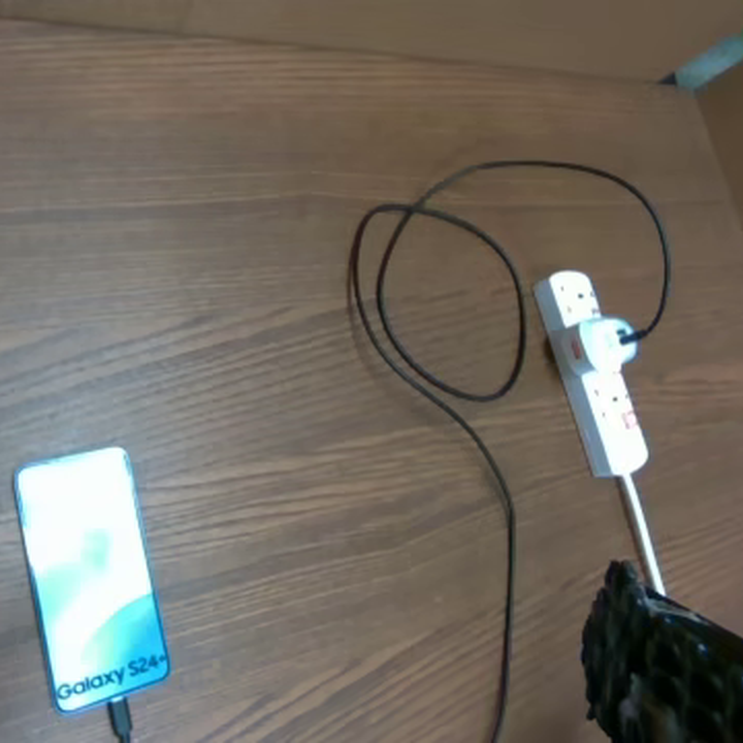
Is 30 cm more than the distance from the fingertips to the phone? Answer: No.
